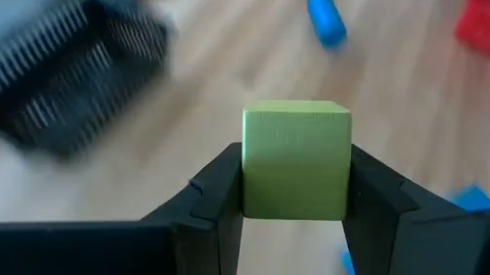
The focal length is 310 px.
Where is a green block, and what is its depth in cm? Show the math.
Position in the image: (297, 131)
Endpoints: (243, 160), (350, 160)
Size in pixels = 350 - 243 = 107 px
True size: about 2.9 cm
Distance = focal length * true size / size in pixels = 310 * 2.9 / 107 = 8.4 cm
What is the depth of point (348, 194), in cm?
8.4
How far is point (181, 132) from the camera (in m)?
0.285
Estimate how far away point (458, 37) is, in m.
0.360
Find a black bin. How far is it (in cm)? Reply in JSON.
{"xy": [45, 87], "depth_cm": 29.3}
